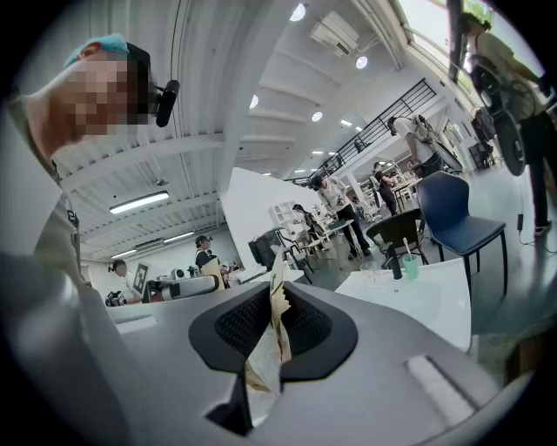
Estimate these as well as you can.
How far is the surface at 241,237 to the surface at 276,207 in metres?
1.60 m
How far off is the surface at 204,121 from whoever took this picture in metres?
1.37 m
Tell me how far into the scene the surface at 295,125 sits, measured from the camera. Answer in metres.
5.21 m
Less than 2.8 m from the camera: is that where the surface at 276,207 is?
nope
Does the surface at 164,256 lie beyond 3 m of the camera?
yep
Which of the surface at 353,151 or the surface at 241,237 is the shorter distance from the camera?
the surface at 241,237
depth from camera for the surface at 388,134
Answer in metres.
3.57 m
